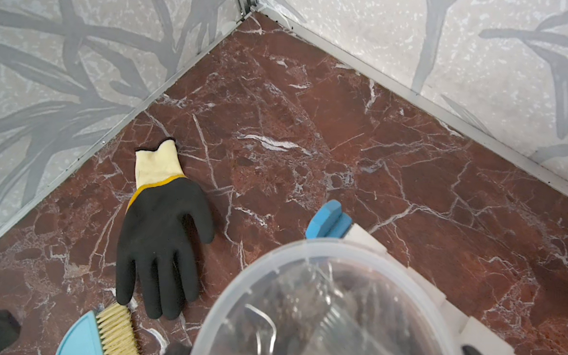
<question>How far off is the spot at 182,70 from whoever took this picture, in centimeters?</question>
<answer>about 61.6cm</answer>
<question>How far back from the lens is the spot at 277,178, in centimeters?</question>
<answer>about 48.5cm</answer>
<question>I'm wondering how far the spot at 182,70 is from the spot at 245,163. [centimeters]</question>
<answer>about 23.4cm</answer>
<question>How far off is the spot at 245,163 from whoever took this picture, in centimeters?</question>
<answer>about 50.4cm</answer>
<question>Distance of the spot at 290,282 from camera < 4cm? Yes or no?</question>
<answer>no</answer>
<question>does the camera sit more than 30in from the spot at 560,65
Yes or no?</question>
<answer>no</answer>
